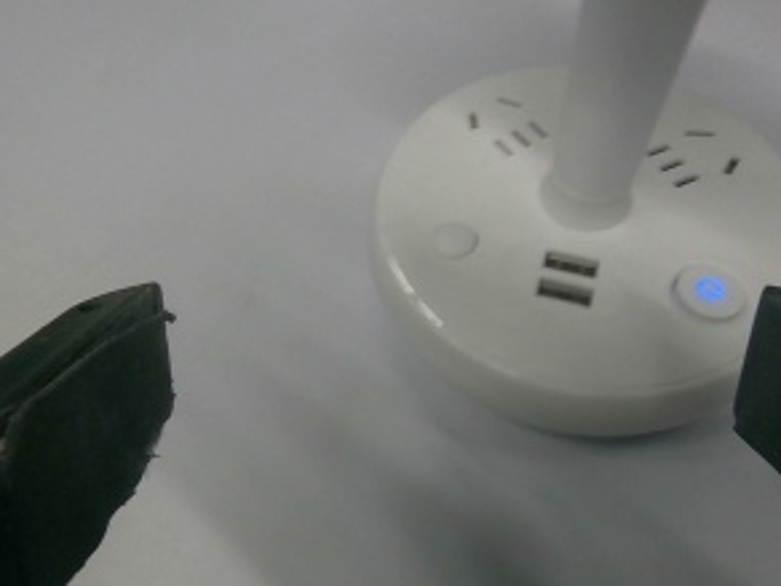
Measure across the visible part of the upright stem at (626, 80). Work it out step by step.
Actual size: about 2.1 cm
Edges: (572, 59), (664, 96)
Size in the image = sqrt((664 - 572)^2 + (96 - 59)^2) = 99 px
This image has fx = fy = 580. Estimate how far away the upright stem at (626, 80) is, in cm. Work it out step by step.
Depth = focal length * actual size / size in the image = 580 * 2.1 / 99 = 12.3 cm
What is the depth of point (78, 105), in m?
0.24
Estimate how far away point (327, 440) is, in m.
0.16
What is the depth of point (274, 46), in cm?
25.5
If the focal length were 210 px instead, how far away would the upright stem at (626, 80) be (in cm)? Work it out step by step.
Depth = focal length * actual size / size in the image = 210 * 2.1 / 99 = 4.5 cm
